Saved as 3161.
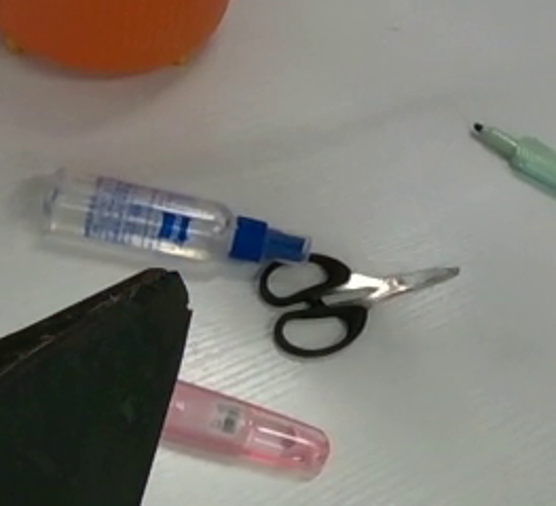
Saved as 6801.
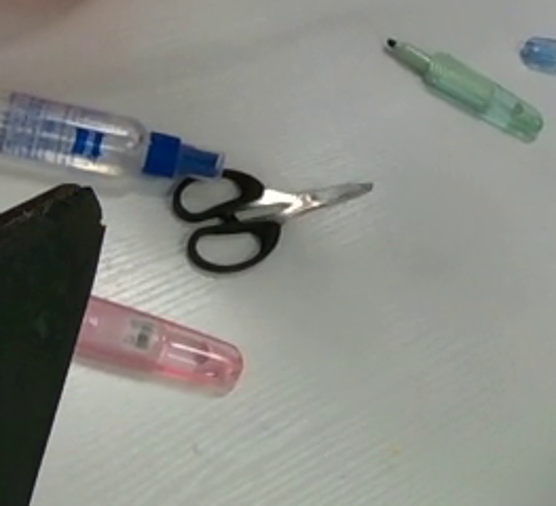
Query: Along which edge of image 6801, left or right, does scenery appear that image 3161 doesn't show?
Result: Right.
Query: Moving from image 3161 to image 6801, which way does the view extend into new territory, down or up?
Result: Down.
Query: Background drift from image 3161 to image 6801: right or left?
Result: Left.
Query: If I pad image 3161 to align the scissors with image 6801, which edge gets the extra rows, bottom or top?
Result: Bottom.
